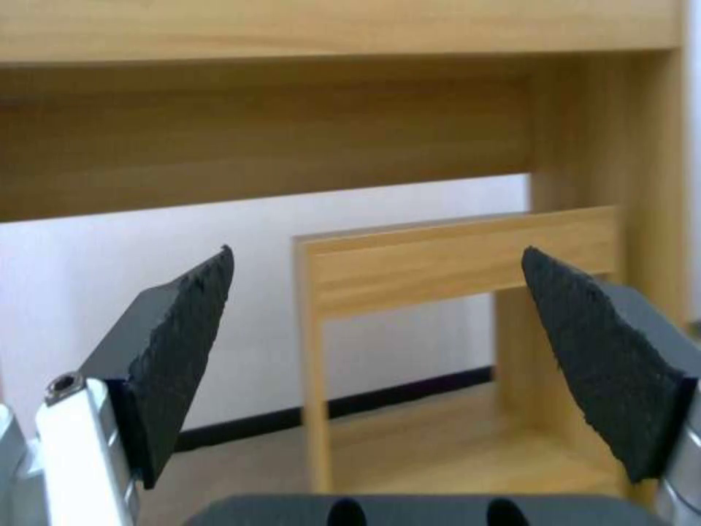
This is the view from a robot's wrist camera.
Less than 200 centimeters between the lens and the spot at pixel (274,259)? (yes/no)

Yes.

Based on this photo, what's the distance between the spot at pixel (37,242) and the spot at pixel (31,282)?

8.3 centimeters.

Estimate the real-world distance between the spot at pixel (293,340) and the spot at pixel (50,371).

66.6 centimeters.

